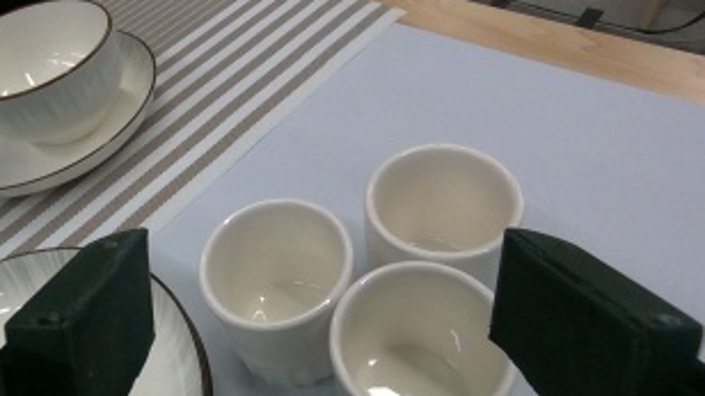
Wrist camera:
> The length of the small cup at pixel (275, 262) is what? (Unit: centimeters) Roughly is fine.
8 cm
